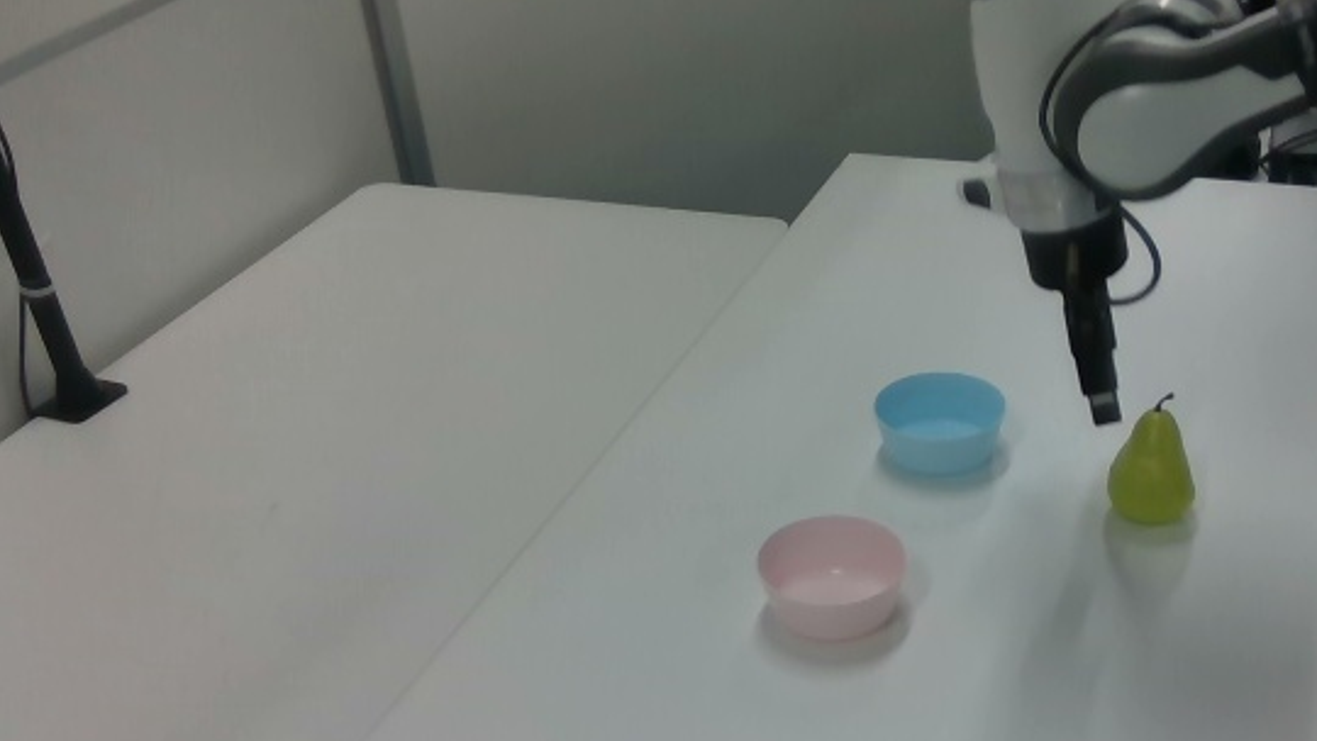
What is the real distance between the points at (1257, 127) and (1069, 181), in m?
0.17
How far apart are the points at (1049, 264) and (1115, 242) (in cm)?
5.0
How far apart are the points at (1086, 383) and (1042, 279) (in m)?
0.09
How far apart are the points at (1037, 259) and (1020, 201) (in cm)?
5.3
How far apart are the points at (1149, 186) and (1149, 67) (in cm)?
7.5
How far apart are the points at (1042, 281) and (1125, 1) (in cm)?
21.5
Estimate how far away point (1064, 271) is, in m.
1.10
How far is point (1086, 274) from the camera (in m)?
1.10
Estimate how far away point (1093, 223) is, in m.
1.09
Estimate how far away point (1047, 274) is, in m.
1.11
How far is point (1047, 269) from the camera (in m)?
1.11
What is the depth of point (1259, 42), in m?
0.87
